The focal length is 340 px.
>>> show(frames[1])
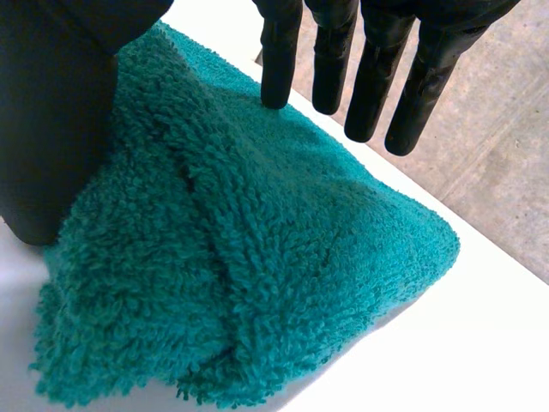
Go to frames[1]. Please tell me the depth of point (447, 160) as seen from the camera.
0.617 m
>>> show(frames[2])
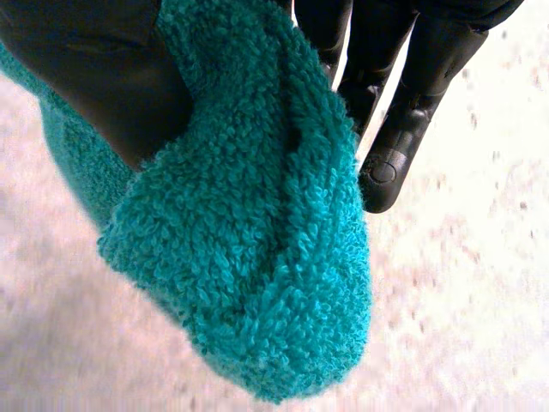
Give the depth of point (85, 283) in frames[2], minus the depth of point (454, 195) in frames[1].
-0.225 m
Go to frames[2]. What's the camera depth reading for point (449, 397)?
0.505 m
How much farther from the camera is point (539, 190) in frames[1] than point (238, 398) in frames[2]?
0.116 m
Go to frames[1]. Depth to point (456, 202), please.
0.607 m
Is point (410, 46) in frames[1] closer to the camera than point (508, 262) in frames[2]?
No
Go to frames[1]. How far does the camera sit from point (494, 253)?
0.488 m
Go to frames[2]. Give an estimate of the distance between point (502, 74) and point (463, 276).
0.366 m
